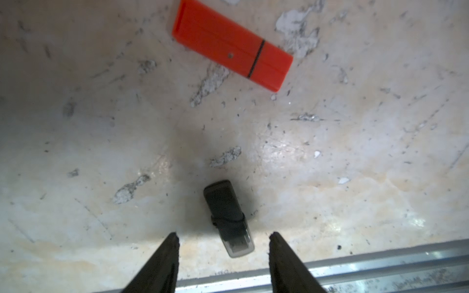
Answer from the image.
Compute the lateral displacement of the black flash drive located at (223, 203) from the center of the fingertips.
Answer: 3 mm to the left.
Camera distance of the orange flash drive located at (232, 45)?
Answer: 74 mm.
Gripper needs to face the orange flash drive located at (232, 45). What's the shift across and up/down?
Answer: 2 mm to the right and 93 mm up.
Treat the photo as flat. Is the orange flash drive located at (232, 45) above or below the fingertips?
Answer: Above.
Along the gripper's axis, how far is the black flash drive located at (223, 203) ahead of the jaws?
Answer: 14 mm.
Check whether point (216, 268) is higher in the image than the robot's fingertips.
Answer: No.
